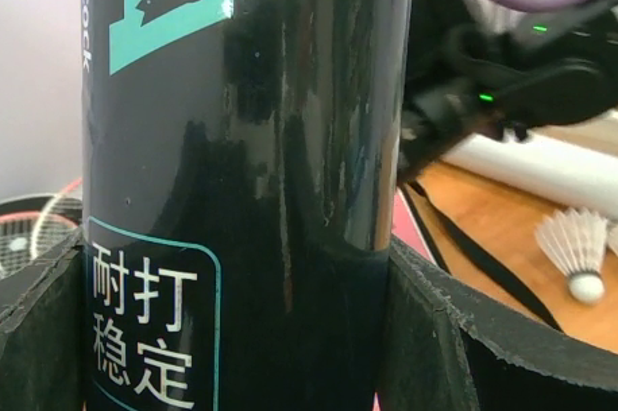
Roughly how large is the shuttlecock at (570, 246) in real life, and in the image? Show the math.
Actual size ~ 7.2 cm
Edge pixels: (568, 287), (573, 209)
Size in pixels = sqrt((573 - 568)**2 + (287 - 209)**2) = 78 px
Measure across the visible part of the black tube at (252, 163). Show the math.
Actual size ~ 5.4 cm
Edge pixels: (87, 163), (394, 163)
Size in pixels = 394 - 87 = 307 px
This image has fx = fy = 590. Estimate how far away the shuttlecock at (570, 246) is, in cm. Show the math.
Depth = focal length * actual size / size in pixels = 590 * 7.2 / 78 = 54.5 cm
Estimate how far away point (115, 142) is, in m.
0.097
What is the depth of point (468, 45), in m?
0.334
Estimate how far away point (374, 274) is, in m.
0.105
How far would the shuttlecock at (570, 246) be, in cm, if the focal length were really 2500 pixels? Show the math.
Depth = focal length * actual size / size in pixels = 2500 * 7.2 / 78 = 230.8 cm
